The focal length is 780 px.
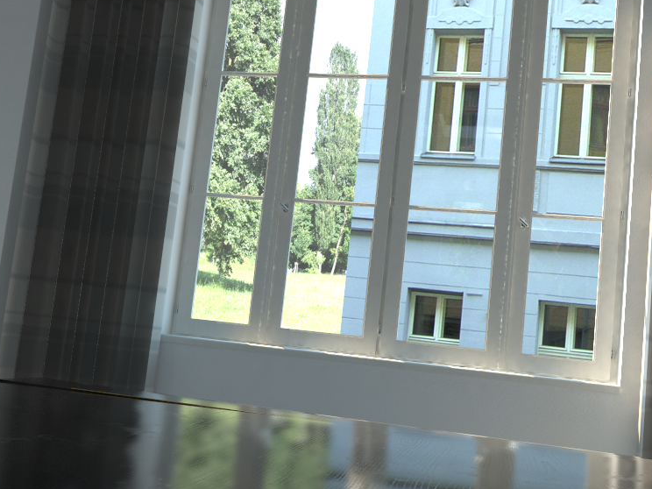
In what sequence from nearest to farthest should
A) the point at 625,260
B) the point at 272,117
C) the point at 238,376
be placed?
the point at 625,260
the point at 238,376
the point at 272,117

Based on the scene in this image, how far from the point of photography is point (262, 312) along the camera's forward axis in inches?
140

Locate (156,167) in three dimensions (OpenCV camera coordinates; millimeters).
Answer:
(-778, -352, 3551)

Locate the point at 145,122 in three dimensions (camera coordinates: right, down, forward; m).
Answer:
(-0.86, -0.58, 3.66)

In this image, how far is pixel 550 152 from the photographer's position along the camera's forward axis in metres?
3.40

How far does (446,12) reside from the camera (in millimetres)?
3592

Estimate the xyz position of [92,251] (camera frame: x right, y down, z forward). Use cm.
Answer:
(-107, 3, 355)

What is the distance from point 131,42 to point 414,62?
4.50 feet

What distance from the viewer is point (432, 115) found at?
3.54m

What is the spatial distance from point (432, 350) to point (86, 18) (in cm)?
232

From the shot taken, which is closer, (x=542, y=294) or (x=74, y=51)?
(x=542, y=294)

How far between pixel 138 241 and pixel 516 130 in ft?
5.76

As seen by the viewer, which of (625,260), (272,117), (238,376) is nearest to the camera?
(625,260)

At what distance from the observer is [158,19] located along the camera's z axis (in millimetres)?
3715

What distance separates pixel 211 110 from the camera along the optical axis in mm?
3769

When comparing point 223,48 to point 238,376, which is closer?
point 238,376

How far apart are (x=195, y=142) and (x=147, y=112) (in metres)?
0.27

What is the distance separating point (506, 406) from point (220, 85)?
2.00 meters

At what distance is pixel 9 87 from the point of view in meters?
3.78

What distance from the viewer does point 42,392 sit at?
1422 millimetres

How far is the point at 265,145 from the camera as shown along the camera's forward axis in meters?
3.69

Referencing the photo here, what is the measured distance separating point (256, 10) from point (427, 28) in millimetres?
845
